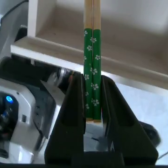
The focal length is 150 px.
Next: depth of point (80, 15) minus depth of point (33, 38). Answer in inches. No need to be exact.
3
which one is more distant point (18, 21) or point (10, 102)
point (18, 21)
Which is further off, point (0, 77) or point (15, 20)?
point (15, 20)
